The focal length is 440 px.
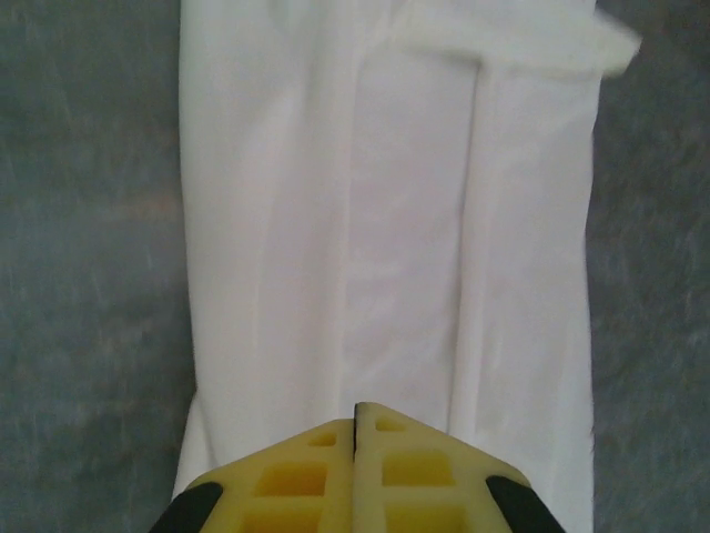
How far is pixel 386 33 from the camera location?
239mm

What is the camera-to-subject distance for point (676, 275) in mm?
315

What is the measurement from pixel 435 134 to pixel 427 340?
0.375 feet

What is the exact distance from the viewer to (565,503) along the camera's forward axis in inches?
10.11

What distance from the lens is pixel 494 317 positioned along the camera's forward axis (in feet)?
0.817

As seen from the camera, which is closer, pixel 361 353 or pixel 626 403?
pixel 361 353

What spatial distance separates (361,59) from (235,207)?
0.349ft

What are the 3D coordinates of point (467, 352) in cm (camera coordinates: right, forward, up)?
(6.5, 24.0, -4.7)

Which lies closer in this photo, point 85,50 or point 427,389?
point 85,50

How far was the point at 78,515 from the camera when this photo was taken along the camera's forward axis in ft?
0.547

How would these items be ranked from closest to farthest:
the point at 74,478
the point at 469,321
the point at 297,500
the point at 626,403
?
the point at 297,500 → the point at 74,478 → the point at 469,321 → the point at 626,403

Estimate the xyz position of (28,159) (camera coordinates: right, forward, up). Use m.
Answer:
(-0.127, 0.171, 0.043)

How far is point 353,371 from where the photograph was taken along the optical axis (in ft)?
0.701

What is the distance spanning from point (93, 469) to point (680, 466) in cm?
35.8

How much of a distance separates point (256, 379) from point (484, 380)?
0.415ft

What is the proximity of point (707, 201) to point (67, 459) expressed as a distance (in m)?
0.442

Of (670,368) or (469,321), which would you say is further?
(670,368)

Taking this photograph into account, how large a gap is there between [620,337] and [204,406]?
0.862 feet

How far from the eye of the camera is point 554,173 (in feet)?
0.910

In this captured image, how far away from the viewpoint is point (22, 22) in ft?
0.573

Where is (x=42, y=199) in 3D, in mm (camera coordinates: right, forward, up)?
(-122, 172, 27)

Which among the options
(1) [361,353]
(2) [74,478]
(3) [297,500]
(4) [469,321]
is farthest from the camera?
(4) [469,321]

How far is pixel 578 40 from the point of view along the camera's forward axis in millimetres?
298
